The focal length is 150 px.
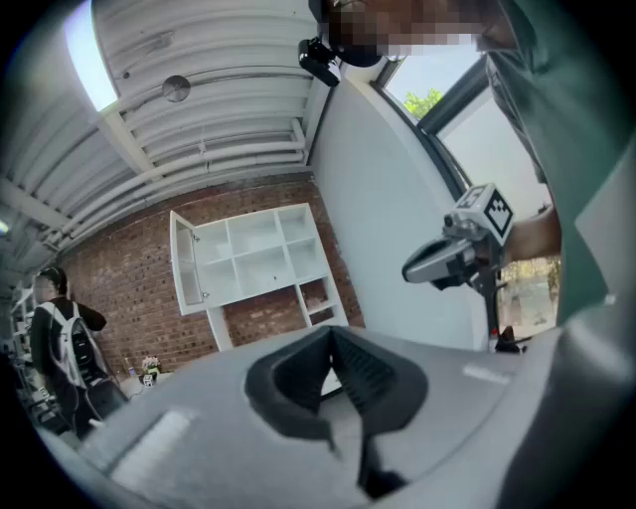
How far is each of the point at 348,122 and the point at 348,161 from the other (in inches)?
13.85

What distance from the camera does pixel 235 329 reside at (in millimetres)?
1203

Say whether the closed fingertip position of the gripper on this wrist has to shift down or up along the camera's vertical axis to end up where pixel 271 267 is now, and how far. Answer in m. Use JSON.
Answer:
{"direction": "down", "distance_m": 0.094}

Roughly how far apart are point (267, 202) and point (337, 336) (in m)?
1.709

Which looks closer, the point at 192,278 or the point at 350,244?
the point at 192,278

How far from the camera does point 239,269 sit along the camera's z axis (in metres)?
1.224

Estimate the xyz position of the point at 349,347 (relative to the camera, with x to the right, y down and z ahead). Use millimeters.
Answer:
(17, 59, 83)

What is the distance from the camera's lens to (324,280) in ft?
4.514

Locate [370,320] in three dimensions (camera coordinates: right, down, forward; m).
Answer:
(0.519, 0.748, 1.512)

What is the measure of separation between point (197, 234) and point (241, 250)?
425 millimetres

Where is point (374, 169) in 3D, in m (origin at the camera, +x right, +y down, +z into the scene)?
(0.386, -0.620, 1.008)

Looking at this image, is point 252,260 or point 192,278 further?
point 252,260

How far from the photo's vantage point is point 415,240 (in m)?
0.863

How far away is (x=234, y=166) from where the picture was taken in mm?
1258

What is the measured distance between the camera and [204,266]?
1013mm

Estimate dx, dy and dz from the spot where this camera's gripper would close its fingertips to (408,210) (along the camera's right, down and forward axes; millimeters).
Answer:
(537, -318, 743)

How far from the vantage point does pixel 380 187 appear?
3.309 feet

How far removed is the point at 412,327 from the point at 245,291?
54.98 inches

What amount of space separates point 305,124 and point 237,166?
0.874 m

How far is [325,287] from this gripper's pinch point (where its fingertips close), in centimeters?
135.4

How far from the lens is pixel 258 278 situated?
1.298 meters

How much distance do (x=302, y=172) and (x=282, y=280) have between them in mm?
1402

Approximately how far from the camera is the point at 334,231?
173.7 centimetres

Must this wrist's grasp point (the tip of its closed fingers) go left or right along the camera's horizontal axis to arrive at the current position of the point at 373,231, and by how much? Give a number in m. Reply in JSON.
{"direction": "right", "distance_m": 0.409}

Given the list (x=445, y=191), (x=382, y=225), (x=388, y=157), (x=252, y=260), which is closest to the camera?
(x=445, y=191)

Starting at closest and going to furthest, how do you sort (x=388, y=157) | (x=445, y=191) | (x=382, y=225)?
(x=445, y=191) < (x=388, y=157) < (x=382, y=225)
